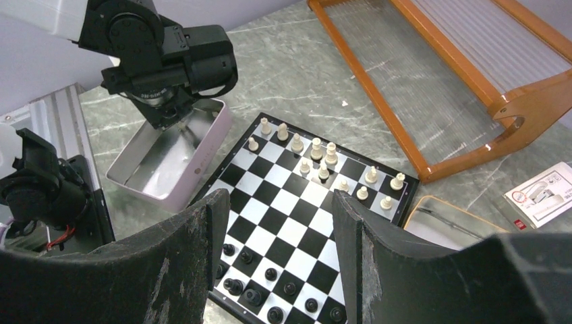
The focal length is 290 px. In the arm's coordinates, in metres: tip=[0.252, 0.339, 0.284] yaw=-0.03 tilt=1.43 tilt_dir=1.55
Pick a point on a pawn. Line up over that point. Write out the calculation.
Pawn: pixel (253, 145)
Going straight down, the gripper lands at: (299, 284)
Offset right in the image ≈ -0.072 m
Offset up in the image ≈ 0.207 m
Image right, in the arm's axes = (cos(yaw), sin(yaw)) = (cos(-0.03), sin(-0.03)) = (1.000, -0.030)
Image up, in the arm's axes = (-sin(yaw), cos(yaw)) = (0.030, 1.000)
Move = offset right · image right + offset up · image up = -0.072 · (1.000, -0.030) + 0.207 · (0.030, 1.000) = (-0.066, 0.209) m
Target = tip + move = (0.252, 0.339) + (-0.066, 0.209) = (0.186, 0.548) m
Distance to move = √((-0.066)² + 0.209²) = 0.219 m
Already lined up (within 0.02 m)? 0.219 ≥ 0.02, so no
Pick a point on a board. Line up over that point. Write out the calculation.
Board: pixel (280, 227)
Going straight down, the gripper lands at: (299, 284)
Offset right in the image ≈ -0.025 m
Offset up in the image ≈ 0.074 m
Image right, in the arm's axes = (cos(yaw), sin(yaw)) = (cos(-0.03), sin(-0.03)) = (1.000, -0.030)
Image up, in the arm's axes = (-sin(yaw), cos(yaw)) = (0.030, 1.000)
Move = offset right · image right + offset up · image up = -0.025 · (1.000, -0.030) + 0.074 · (0.030, 1.000) = (-0.023, 0.075) m
Target = tip + move = (0.252, 0.339) + (-0.023, 0.075) = (0.229, 0.414) m
Distance to move = √((-0.023)² + 0.075²) = 0.078 m
Already lined up (within 0.02 m)? 0.078 ≥ 0.02, so no
